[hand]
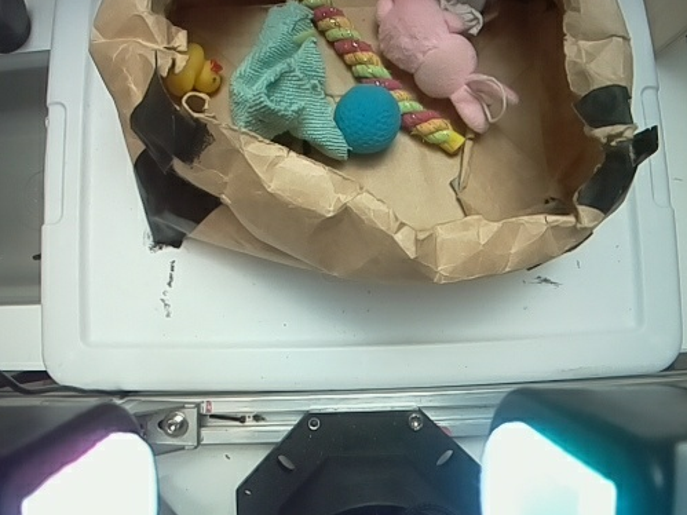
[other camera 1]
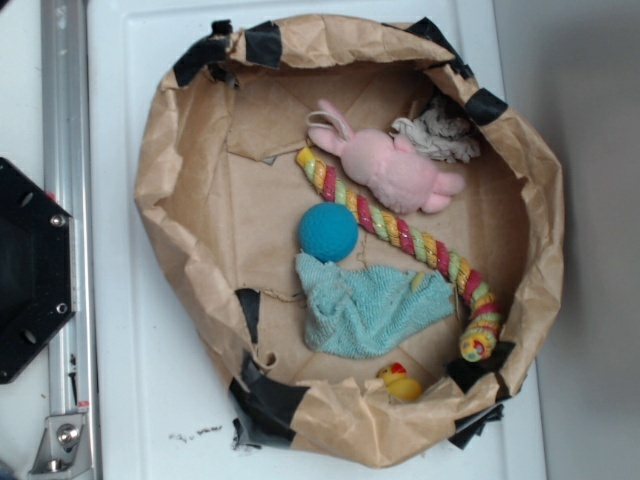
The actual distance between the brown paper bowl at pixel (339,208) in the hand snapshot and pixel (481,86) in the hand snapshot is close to 171 mm.
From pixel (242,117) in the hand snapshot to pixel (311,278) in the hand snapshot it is 120 mm.
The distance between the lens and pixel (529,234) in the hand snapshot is 227 mm.
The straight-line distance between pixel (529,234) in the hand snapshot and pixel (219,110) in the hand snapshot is 219 mm.
